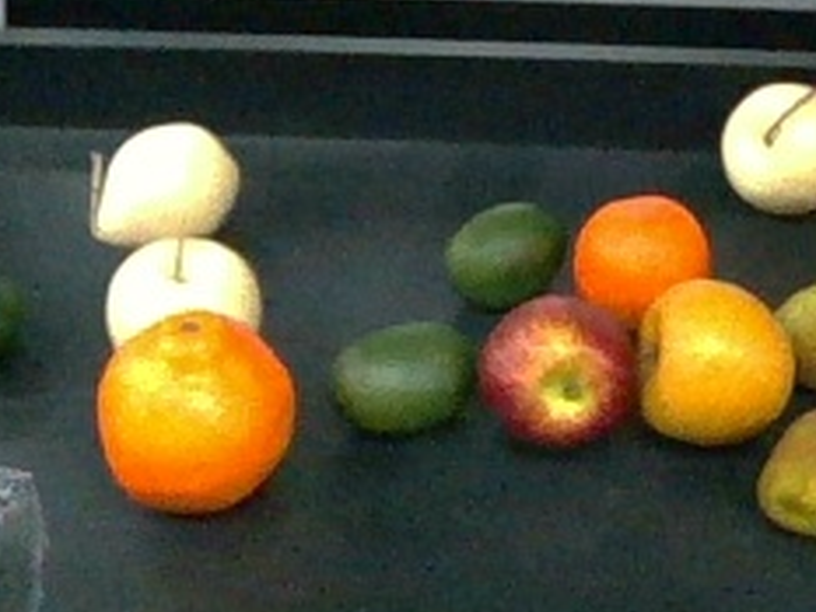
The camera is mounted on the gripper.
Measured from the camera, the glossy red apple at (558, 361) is 73.1 centimetres away.
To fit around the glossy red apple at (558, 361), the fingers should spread 8.4 centimetres.
